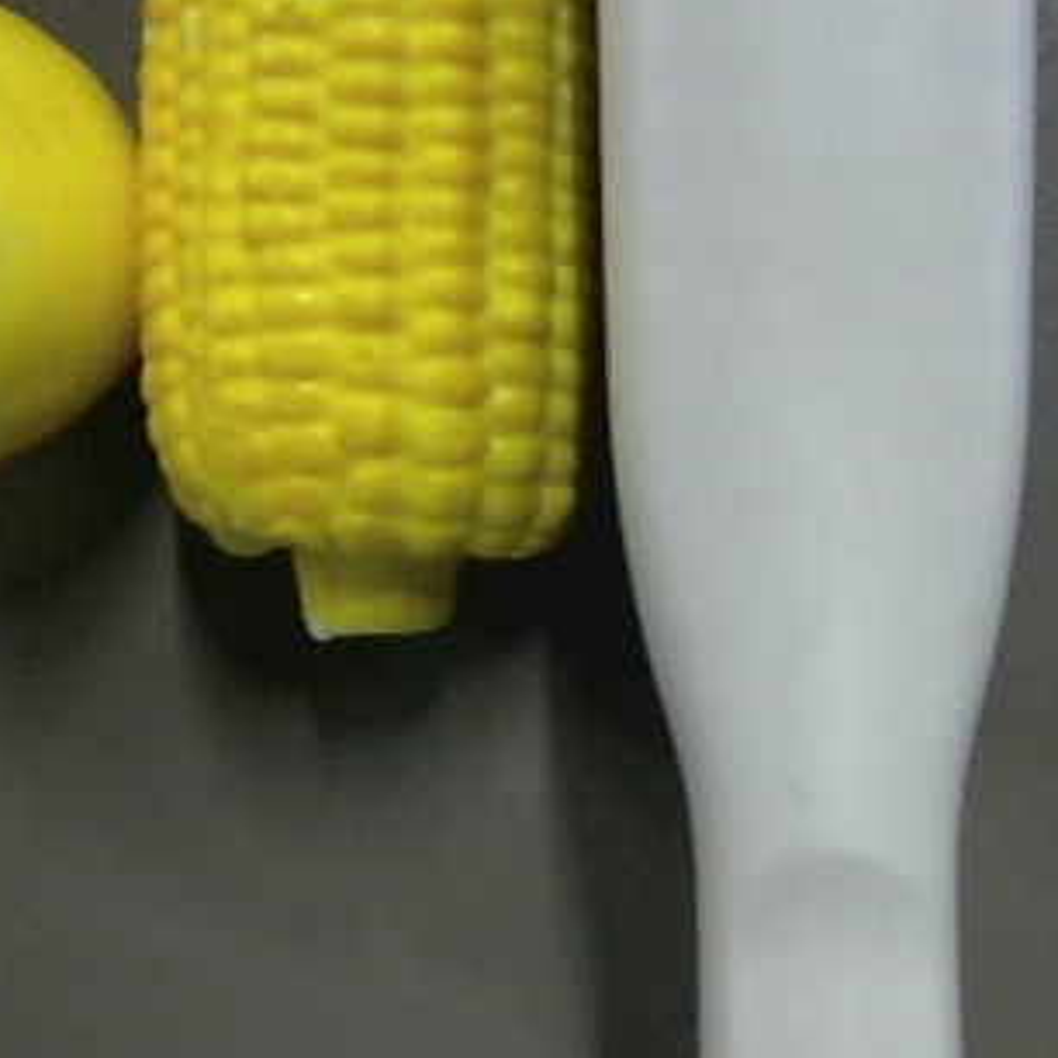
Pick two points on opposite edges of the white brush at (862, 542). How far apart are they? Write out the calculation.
Physical span ≈ 3.3 cm
Opposite edges: (627, 542), (1014, 542)
Span in pixels = 1014 - 627 = 387 px
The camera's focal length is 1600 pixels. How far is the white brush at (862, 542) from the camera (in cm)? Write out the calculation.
Depth = focal length × physical span / span in pixels = 1600 × 3.3 / 387 = 13.6 cm
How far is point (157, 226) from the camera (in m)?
0.169
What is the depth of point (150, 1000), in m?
0.218
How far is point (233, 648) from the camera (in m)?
0.213
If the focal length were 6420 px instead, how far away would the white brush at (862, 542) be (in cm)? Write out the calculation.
Depth = focal length × physical span / span in pixels = 6420 × 3.3 / 387 = 54.7 cm
